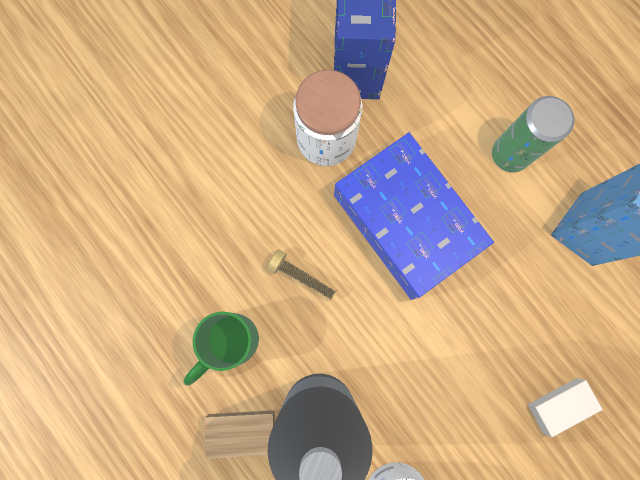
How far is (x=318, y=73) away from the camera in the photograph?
24.91 inches

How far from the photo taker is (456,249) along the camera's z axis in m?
0.67

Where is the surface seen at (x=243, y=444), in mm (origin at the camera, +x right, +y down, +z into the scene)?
(-91, 242, 672)

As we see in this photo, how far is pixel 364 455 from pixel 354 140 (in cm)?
38.5

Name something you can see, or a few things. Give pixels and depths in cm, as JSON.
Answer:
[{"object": "block", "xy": [565, 407], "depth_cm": 68.0}]

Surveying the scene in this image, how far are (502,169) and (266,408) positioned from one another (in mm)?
433

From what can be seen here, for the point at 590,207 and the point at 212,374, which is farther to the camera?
the point at 212,374

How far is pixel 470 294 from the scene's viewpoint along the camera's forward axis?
28.62 inches

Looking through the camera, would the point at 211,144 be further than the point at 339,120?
Yes

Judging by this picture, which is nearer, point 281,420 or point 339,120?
point 281,420

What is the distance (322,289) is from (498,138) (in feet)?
0.99

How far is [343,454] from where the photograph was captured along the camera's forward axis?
429 mm

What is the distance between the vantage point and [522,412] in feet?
2.31

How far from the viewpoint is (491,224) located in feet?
2.43

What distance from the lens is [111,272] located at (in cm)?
72.9

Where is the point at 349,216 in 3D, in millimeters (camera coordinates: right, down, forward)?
(38, -31, 738)

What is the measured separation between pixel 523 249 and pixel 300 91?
353 mm

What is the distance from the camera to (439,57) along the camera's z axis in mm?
776
